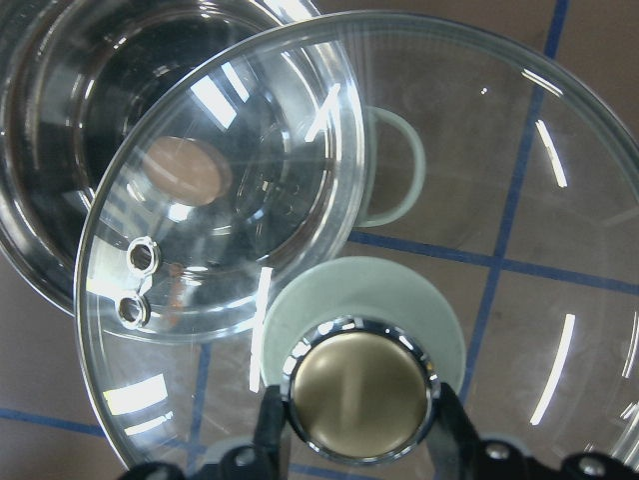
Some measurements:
distance from the surface at 122,198 to the surface at 540,23 is roughly 349 millimeters
Between the surface at 65,283 and the surface at 65,39, the distance is 158 millimeters.
In camera coordinates, the surface at 587,259 has a depth of 407 millimeters.
